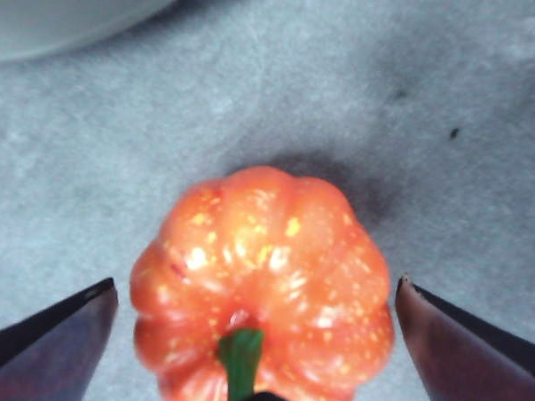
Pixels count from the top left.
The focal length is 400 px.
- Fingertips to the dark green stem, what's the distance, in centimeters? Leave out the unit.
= 3.5
